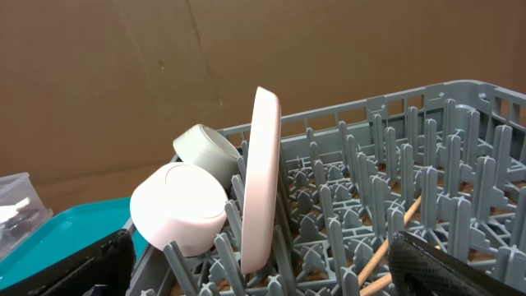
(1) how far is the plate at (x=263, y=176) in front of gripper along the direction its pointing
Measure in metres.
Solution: The plate at (x=263, y=176): 0.095 metres.
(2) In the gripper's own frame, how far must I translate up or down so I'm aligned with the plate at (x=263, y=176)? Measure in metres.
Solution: It's 0.029 metres down in the gripper's frame.
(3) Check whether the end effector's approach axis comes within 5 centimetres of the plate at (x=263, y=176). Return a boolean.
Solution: True
